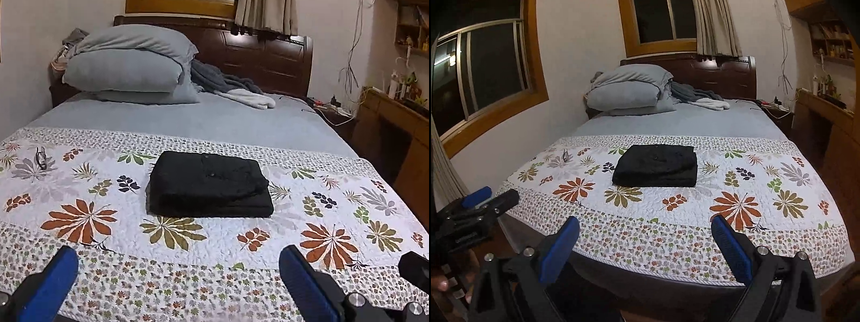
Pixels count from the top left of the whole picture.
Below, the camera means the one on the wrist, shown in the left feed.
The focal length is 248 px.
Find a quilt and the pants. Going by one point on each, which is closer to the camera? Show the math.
Quilt: pixel (97, 238), depth ~ 50.4 cm
Pants: pixel (209, 184), depth ~ 62.1 cm
Comparison: 50.4 < 62.1
Closer to the camera: quilt
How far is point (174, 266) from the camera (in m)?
0.47
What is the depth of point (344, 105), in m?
2.04
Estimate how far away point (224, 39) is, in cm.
187.3
